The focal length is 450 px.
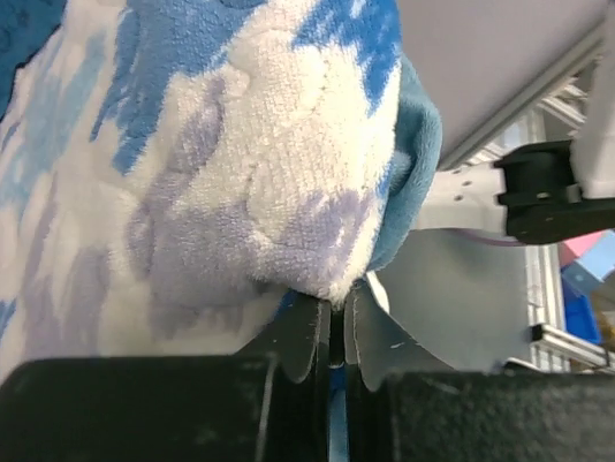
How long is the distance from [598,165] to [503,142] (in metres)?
0.690

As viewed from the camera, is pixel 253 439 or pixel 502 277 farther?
pixel 502 277

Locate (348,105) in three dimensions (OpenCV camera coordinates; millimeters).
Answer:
(11, -33, 117)

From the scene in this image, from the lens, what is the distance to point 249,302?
4.89 inches

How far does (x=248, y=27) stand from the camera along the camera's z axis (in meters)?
0.119

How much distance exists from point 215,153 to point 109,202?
0.039 m

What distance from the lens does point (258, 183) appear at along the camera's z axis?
0.117m

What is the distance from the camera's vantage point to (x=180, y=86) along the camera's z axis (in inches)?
4.89

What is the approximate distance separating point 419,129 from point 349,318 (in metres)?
0.074

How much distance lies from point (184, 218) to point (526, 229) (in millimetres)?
406

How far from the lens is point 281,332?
92mm

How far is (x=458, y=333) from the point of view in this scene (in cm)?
70.9

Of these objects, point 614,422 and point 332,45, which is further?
point 332,45

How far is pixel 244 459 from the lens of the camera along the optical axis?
1.32 inches

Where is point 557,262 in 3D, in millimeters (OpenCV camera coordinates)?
(509, 63, 882)

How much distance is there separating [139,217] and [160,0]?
0.206ft

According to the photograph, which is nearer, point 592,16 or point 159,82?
point 159,82

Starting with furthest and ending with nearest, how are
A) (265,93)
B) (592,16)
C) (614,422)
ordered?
(592,16), (265,93), (614,422)

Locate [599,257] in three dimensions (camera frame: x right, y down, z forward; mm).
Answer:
(721, 66, 1062)

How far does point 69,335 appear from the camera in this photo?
0.459 ft

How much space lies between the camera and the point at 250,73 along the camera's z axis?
11.8cm

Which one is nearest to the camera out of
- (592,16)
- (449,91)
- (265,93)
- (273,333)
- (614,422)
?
(614,422)

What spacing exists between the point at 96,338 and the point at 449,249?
721 millimetres
